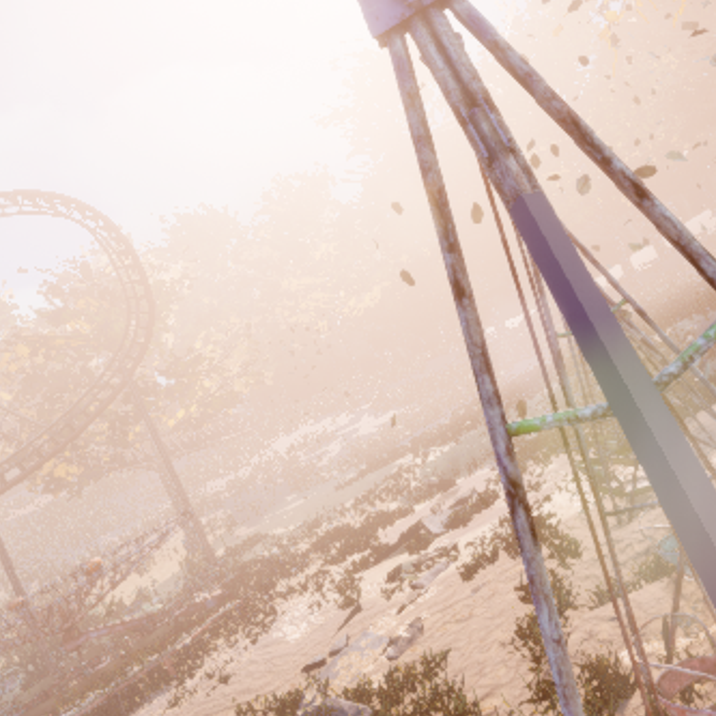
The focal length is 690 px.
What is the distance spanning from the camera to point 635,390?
1.71 m

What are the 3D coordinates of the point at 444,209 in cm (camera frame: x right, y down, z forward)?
(34, -58, 259)

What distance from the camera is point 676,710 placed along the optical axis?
20.7 feet

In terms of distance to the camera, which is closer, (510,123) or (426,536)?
(426,536)

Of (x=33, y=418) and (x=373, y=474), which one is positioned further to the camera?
(x=33, y=418)

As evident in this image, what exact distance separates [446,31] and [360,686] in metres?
12.7

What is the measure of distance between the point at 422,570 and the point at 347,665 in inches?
172

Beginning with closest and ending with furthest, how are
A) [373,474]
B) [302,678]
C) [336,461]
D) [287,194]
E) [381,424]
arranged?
[302,678]
[373,474]
[336,461]
[381,424]
[287,194]

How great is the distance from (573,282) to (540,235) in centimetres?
21

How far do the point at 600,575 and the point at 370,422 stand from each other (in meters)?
53.6

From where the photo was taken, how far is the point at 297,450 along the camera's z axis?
67067 mm

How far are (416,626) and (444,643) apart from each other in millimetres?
1458

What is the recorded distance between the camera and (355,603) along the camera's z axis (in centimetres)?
2009

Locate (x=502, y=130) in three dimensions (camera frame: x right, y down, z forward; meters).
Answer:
(0.55, -0.87, 2.48)

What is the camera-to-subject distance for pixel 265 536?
38.9 meters

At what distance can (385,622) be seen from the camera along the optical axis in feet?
55.4

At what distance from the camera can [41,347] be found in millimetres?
45839

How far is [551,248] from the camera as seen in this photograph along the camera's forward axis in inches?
78.6

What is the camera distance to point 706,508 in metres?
1.53

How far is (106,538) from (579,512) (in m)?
56.1

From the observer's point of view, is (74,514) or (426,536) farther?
(74,514)

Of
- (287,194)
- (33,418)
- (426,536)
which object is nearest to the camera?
(426,536)

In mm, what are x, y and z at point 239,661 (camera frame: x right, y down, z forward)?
(-2831, 7654, 19609)
